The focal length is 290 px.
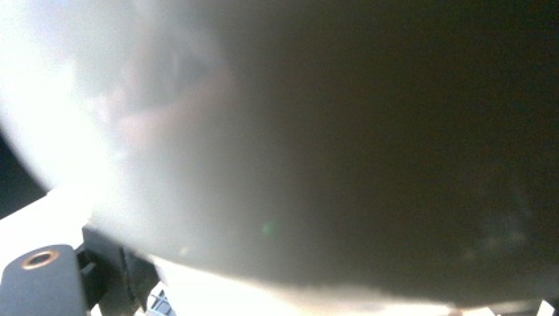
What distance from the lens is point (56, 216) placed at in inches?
16.41

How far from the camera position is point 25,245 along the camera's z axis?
1.208 feet
